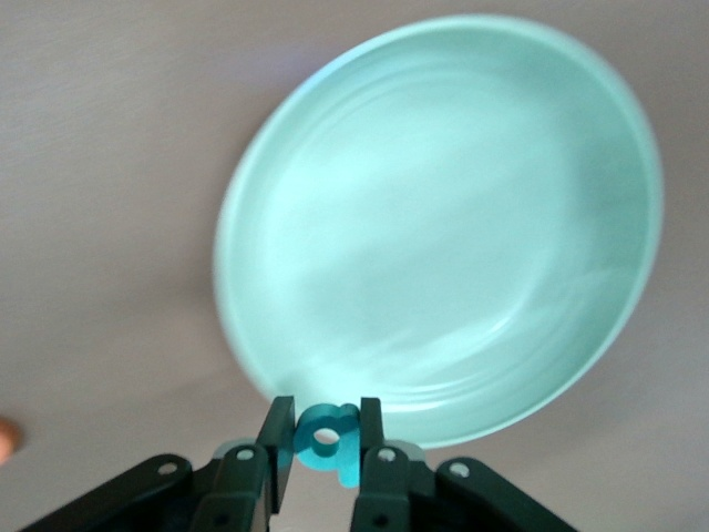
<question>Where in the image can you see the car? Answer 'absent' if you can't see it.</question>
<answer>absent</answer>
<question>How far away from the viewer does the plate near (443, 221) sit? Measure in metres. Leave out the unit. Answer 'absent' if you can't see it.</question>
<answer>0.202</answer>
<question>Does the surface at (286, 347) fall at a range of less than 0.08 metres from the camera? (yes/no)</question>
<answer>no</answer>
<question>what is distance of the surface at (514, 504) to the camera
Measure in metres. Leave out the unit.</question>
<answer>0.097</answer>
